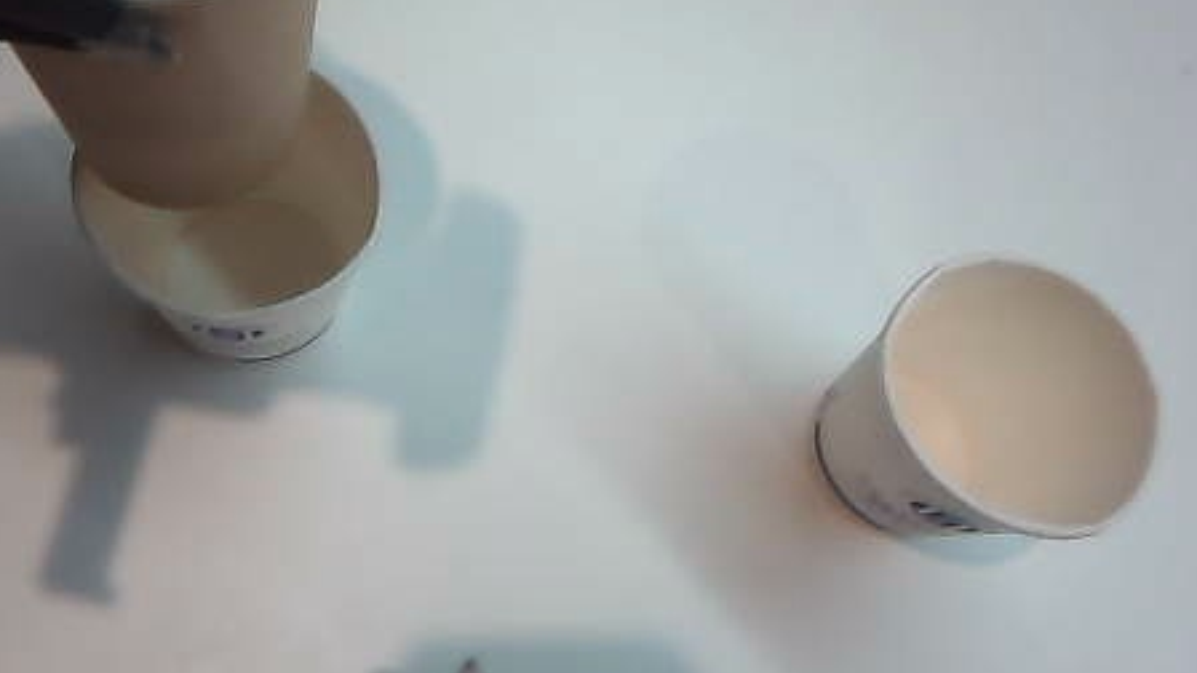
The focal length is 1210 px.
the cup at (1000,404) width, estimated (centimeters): 9
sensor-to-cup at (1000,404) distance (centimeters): 38
